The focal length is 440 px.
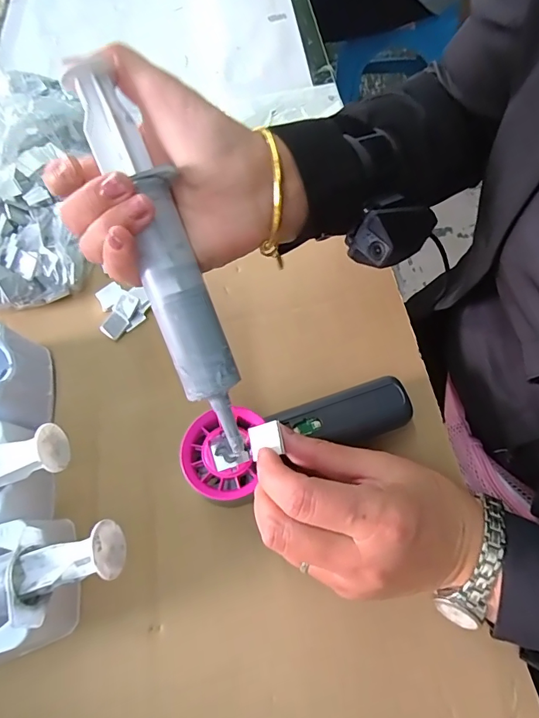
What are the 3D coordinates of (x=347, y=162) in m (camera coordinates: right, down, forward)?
(0.048, -0.120, 0.260)

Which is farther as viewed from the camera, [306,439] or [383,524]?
[306,439]

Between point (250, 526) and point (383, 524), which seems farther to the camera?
point (250, 526)

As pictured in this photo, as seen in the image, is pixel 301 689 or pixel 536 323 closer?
pixel 536 323

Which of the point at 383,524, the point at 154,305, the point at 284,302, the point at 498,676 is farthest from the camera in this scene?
the point at 284,302

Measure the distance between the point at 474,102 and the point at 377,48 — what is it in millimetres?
922

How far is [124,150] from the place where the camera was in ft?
0.78

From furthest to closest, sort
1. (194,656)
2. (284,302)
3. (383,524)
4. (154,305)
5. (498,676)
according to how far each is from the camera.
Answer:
(284,302) → (194,656) → (498,676) → (154,305) → (383,524)

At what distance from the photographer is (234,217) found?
0.23 m

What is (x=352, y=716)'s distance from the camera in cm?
27.0

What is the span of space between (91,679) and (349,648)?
15.9cm

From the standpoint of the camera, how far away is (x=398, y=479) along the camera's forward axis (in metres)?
0.25

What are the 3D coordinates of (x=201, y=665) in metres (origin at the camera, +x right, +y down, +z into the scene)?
(-0.041, 0.189, 0.291)

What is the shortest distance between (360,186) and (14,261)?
0.967 ft

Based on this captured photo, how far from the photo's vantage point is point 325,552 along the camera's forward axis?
0.722 feet

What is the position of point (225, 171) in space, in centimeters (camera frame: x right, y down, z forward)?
(-2.2, -9.7, 22.5)

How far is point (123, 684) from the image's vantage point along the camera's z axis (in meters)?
0.29

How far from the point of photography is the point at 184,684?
287mm

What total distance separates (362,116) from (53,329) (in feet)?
0.98

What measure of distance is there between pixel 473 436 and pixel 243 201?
1.000 ft

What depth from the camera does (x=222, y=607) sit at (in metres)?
0.30

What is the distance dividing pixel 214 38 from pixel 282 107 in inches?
5.51

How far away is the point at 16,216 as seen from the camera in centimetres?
39.4
